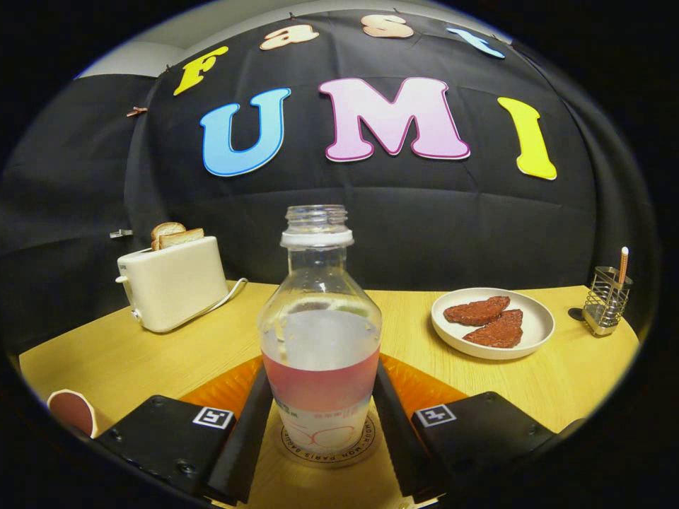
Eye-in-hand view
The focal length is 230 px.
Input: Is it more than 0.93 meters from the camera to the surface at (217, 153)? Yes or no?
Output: No.
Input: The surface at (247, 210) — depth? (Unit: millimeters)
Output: 558
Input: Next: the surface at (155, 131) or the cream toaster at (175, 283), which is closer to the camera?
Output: cream toaster at (175, 283)
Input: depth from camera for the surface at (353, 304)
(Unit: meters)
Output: 0.092
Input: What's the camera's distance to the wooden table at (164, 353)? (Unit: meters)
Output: 0.256
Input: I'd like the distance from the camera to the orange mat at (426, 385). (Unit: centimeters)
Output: 9.2
